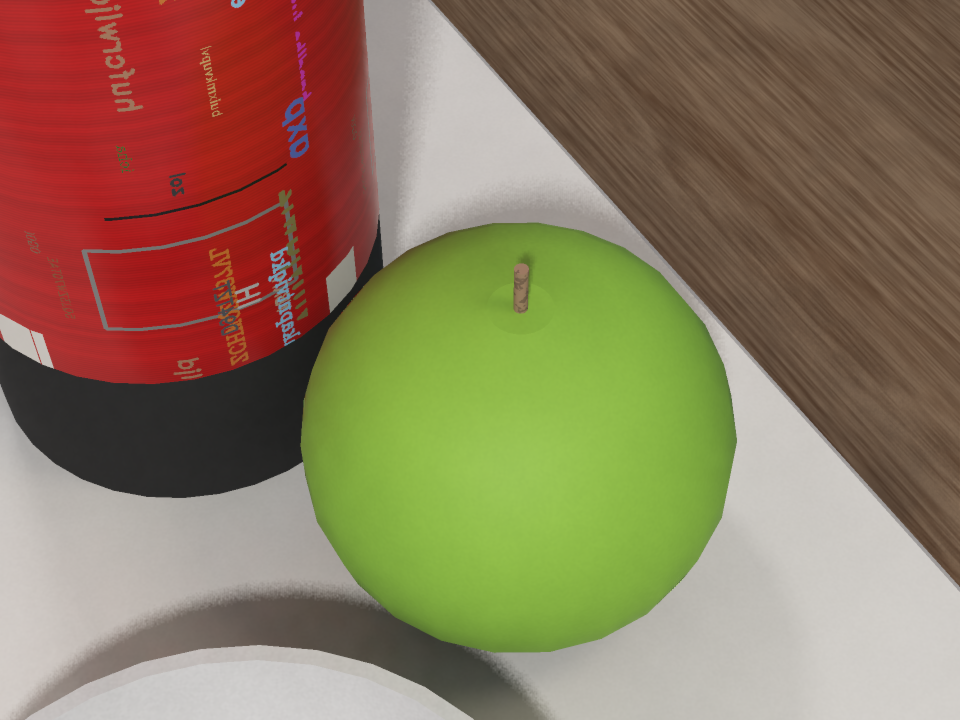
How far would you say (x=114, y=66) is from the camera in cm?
25.9

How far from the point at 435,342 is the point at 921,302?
4.572ft

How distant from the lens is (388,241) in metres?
0.399

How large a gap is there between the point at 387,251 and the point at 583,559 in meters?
0.135

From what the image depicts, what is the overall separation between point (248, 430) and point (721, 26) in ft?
5.245

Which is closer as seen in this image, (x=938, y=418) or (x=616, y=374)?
(x=616, y=374)

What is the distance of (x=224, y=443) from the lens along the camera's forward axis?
34.1cm

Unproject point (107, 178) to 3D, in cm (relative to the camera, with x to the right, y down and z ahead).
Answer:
(-6.2, -3.0, 27.8)

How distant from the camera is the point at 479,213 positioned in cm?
40.4

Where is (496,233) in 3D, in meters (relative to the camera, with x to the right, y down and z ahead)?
(0.003, -0.023, 0.305)

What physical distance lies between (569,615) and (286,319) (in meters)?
0.081

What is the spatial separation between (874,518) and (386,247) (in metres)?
0.130

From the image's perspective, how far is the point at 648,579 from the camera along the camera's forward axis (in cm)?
29.2

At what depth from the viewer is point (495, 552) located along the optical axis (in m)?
0.280

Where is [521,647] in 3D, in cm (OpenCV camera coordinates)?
(0.8, 5.2, 30.1)

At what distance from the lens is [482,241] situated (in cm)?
30.2

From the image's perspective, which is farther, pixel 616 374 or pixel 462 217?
pixel 462 217

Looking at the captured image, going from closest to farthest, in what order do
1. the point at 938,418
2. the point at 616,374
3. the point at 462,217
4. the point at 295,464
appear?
1. the point at 616,374
2. the point at 295,464
3. the point at 462,217
4. the point at 938,418

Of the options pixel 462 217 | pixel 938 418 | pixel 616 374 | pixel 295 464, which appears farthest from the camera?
pixel 938 418

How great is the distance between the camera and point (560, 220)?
0.403 metres

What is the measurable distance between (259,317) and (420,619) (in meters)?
0.065

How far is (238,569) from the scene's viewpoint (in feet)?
1.123

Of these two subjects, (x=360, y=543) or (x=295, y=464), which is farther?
(x=295, y=464)
